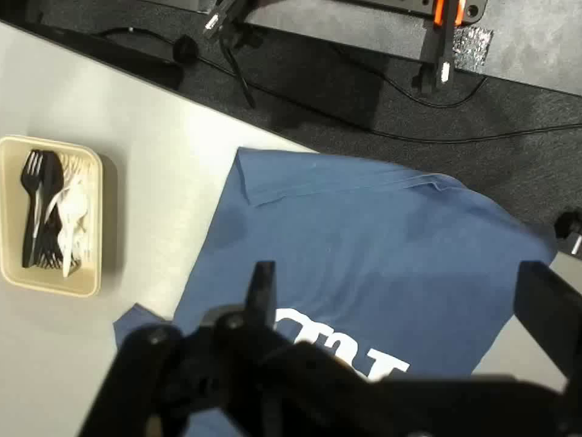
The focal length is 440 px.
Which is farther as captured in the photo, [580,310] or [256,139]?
[256,139]

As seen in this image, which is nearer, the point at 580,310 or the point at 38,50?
the point at 580,310

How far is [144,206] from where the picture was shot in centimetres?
66.1

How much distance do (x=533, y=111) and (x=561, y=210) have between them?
1.042 feet

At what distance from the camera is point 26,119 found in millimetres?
649

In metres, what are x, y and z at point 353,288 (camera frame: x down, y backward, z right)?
(0.103, -0.648, 0.092)

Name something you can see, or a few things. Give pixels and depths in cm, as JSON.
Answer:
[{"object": "cutlery tray", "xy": [48, 286], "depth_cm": 68.0}]

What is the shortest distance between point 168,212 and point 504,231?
1.570ft

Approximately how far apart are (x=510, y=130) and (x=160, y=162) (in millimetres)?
1098

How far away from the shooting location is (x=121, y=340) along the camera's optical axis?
71.2 cm

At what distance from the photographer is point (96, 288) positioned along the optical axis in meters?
0.660

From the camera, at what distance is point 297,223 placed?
63.1cm

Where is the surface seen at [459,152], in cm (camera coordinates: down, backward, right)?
(-20.5, -135.4, 51.9)

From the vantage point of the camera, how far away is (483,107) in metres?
1.311

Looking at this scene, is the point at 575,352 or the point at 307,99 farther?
the point at 307,99

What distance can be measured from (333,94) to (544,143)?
651mm

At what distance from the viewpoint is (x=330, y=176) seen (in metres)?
0.602

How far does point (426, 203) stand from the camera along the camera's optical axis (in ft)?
1.996
